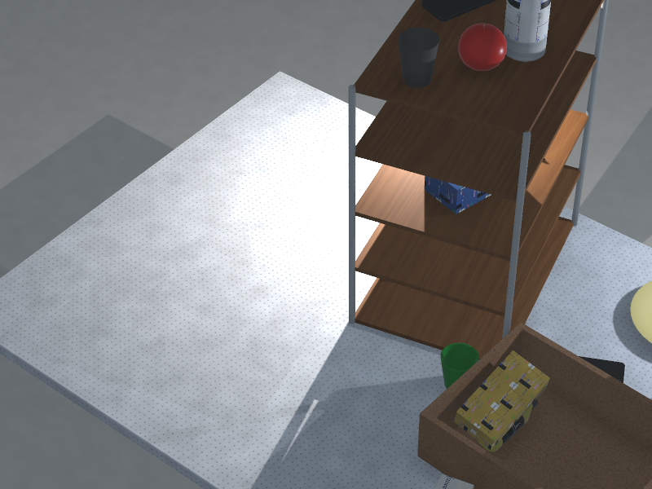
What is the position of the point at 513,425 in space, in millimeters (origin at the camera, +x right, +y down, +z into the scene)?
(342, 332, 2711)

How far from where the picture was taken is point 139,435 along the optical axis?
2757mm

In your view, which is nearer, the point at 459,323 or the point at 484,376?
the point at 484,376

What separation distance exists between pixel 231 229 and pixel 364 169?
1.141ft

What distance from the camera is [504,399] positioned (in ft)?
8.784

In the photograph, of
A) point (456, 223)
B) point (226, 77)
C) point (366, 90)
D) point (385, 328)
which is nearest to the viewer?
point (366, 90)

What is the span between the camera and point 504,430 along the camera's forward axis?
104.72 inches

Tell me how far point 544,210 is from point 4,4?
292.2 centimetres

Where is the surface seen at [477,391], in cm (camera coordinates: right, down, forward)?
(27.5, 26.6, 268.3)

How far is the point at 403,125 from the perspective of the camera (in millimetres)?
2715

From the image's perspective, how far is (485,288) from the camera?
2.813 m

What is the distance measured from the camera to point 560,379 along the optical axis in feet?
9.125

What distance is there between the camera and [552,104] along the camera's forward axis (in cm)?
275.6

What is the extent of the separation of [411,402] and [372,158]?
485 millimetres

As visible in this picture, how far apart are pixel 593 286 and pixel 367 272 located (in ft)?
1.642

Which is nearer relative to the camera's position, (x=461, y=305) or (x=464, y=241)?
(x=464, y=241)

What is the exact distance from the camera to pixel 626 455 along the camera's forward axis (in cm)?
270.7

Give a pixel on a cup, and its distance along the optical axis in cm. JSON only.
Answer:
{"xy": [417, 55], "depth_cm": 250.4}
